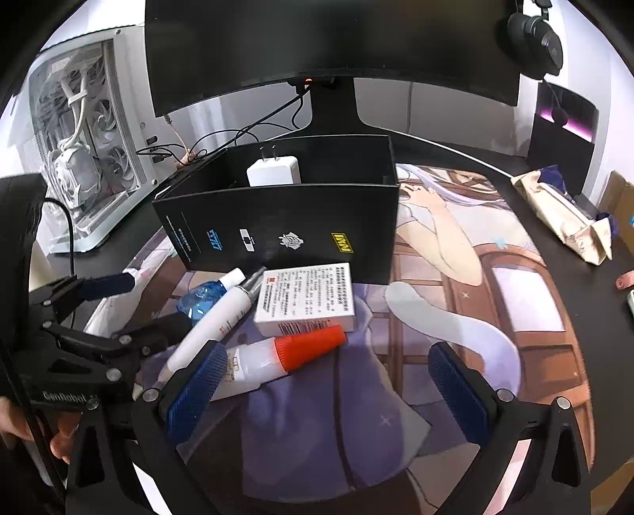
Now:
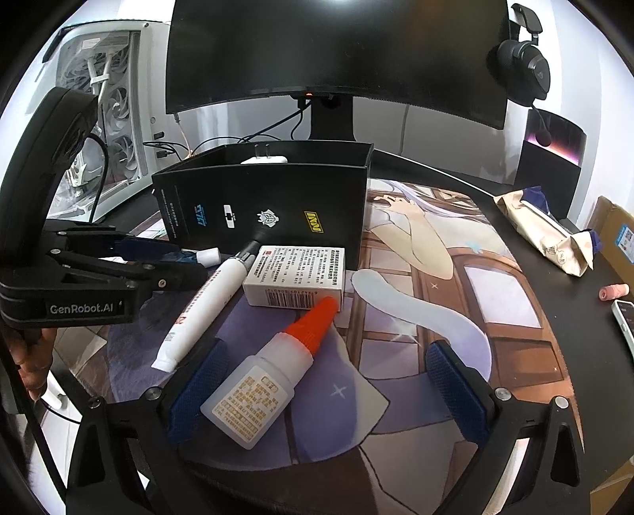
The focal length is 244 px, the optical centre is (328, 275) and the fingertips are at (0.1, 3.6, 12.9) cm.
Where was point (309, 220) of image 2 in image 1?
[337, 241]
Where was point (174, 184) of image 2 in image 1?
[180, 211]
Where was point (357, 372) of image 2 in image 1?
[401, 400]
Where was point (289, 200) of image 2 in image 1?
[313, 222]
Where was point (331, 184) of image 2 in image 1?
[359, 203]
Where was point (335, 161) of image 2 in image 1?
[354, 165]
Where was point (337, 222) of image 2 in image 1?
[367, 242]
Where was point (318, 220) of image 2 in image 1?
[347, 241]
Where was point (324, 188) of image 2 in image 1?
[351, 208]
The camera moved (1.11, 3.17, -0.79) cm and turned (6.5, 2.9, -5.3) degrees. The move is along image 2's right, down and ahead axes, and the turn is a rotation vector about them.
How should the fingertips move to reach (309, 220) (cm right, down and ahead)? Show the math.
Match in image 1: (337, 241)
Lens distortion: small
Corrected for the turn = (337, 241) rotated by (-6.5, -2.9, 5.3) degrees = (326, 269)
Shift in y = 269 - 220 = 49 px
Pixels from centre = 269 - 275 = -6 px
Depth = (focal length · move down - pixels from centre · move ahead) / shift = (244 · 3.17 - (-6) · (-0.79)) / 49 = (773.48 - 4.74) / 49 = 768.74 / 49 = 15.7 cm
Right of the camera ≈ -1.2 cm
Down from the camera ≈ -3.7 cm
Offset = (right, down, depth) - fingertips = (-1.2, -3.7, 15.7) - (0.1, 3.6, 12.9) = (-1.3, -7.3, 2.8) cm
Between the fingers? no
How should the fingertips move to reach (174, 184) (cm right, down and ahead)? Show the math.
Match in image 1: (180, 211)
Lens distortion: too large to triangulate
Depth ≈ 15.3 cm
Right of the camera ≈ -12.1 cm
Down from the camera ≈ -7.1 cm
Offset = (right, down, depth) - fingertips = (-12.1, -7.1, 15.3) - (0.1, 3.6, 12.9) = (-12.2, -10.7, 2.4) cm
Between the fingers? no
